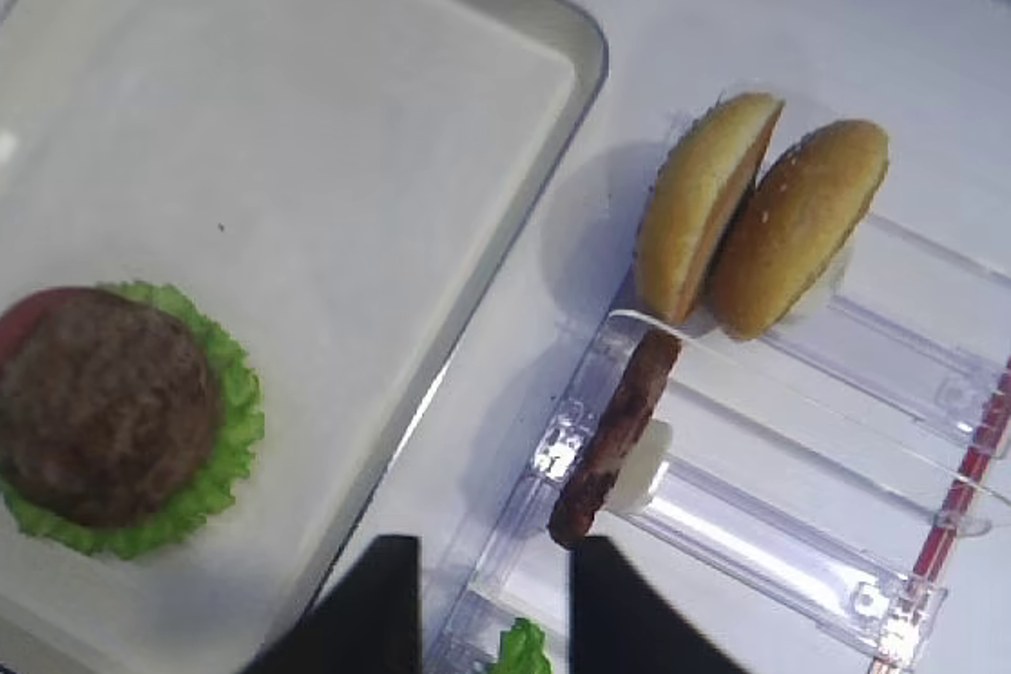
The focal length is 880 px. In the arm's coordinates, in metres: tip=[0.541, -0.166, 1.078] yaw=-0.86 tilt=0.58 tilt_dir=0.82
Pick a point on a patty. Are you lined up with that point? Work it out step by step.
Patty: at (104, 408)
Spot straight below the gripper: (534, 575)
Gap right in the picture ≈ -0.171 m
Gap up in the picture ≈ 0.065 m
Picture right, in the arm's axes = (cos(yaw), sin(yaw)) = (cos(-0.86), sin(-0.86)) = (0.652, -0.758)
Picture up, in the arm's axes = (-sin(yaw), cos(yaw)) = (0.758, 0.652)
Move = gap right × picture right + gap up × picture up = -0.171 × (0.652, -0.758) + 0.065 × (0.758, 0.652) = (-0.062, 0.172) m
Target = tip + move = (0.541, -0.166) + (-0.062, 0.172) = (0.479, 0.006) m
Distance to move = √((-0.062)² + 0.172²) = 0.183 m
Lined up (within 0.02 m)? 0.183 ≥ 0.02, so no
